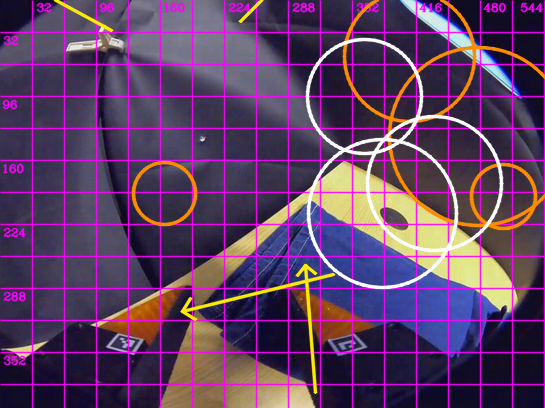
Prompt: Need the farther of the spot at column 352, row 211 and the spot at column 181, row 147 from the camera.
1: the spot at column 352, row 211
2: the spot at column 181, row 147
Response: 2

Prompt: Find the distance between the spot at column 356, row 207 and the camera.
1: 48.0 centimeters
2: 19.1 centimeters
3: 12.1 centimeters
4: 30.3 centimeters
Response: 4

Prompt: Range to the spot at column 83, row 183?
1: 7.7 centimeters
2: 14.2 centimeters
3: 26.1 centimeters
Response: 3

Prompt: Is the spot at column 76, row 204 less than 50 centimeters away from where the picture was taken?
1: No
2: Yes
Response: 2

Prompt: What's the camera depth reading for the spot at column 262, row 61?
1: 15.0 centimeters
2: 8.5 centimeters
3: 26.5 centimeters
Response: 3

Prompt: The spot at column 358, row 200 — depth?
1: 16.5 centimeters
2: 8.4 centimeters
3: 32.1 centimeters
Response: 3

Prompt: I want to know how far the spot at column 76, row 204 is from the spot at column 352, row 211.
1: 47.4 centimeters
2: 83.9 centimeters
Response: 1

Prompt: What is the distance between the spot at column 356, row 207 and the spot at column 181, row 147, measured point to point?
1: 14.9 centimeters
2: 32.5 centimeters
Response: 2

